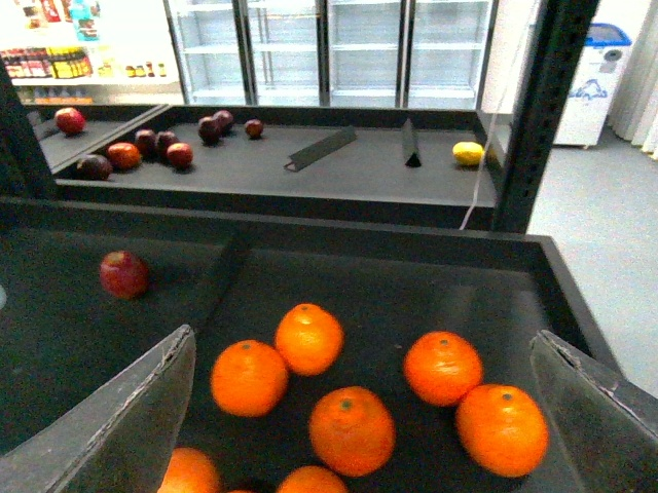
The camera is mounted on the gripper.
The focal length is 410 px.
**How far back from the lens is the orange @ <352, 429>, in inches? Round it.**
About 16 inches.

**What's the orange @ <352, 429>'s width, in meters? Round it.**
About 0.09 meters.

